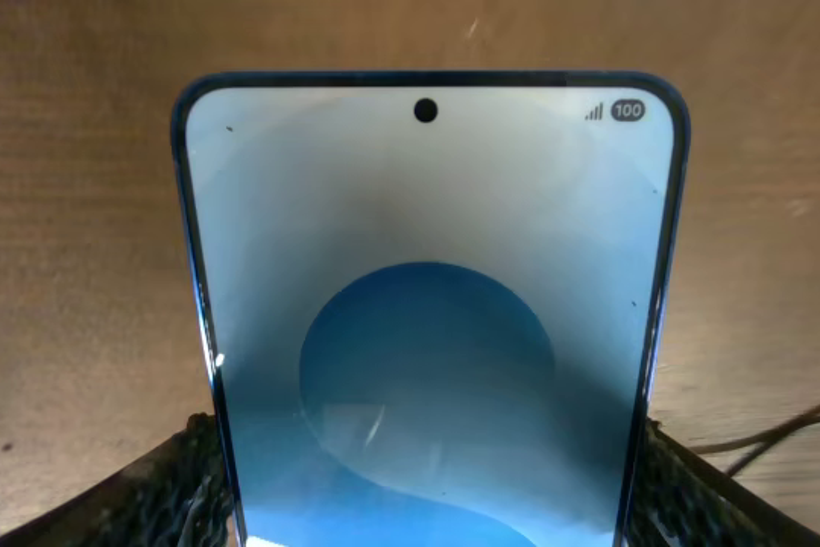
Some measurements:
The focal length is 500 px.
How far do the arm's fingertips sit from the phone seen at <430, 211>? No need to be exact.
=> 5 centimetres
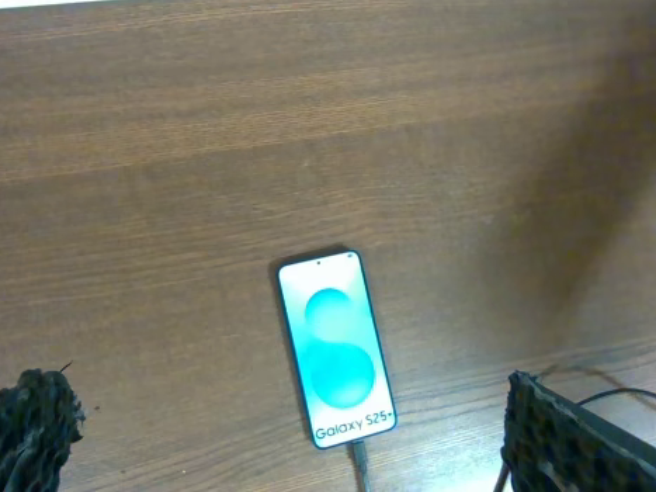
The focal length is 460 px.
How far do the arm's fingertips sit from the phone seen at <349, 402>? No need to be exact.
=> 31 centimetres
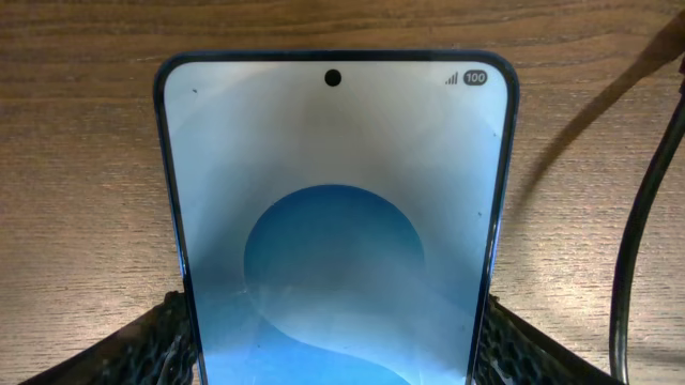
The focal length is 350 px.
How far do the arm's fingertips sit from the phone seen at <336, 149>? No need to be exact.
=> 5 centimetres
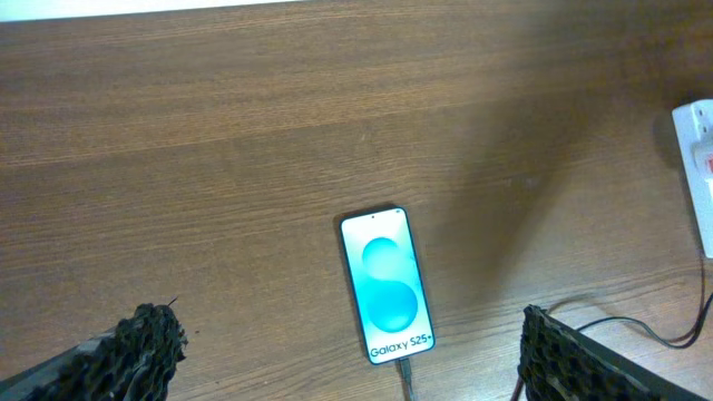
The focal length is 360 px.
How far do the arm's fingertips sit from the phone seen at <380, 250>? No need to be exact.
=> 30 centimetres
